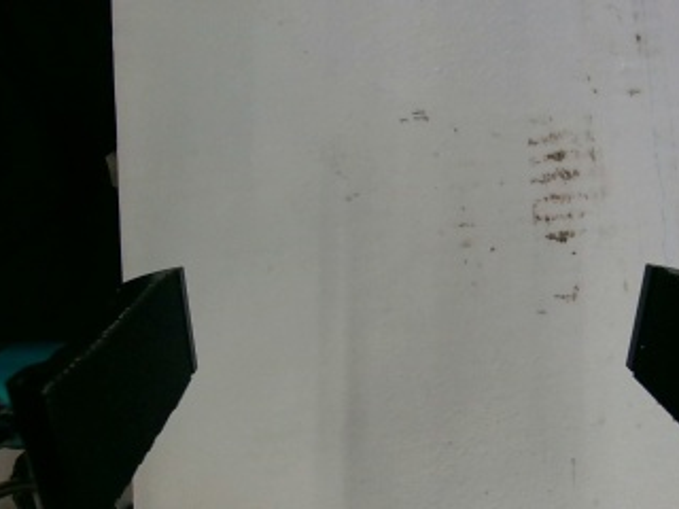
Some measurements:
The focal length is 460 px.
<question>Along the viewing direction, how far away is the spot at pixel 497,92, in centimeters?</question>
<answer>25.5 cm</answer>
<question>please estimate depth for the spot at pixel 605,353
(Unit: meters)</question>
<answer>0.252 m</answer>
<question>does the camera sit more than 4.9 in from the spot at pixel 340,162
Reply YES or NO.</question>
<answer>YES</answer>
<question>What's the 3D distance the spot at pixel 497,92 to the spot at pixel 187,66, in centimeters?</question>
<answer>17.1 cm</answer>
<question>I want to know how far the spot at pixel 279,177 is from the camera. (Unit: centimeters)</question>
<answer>25.1 cm</answer>
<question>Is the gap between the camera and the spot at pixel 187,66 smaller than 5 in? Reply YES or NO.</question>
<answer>NO</answer>
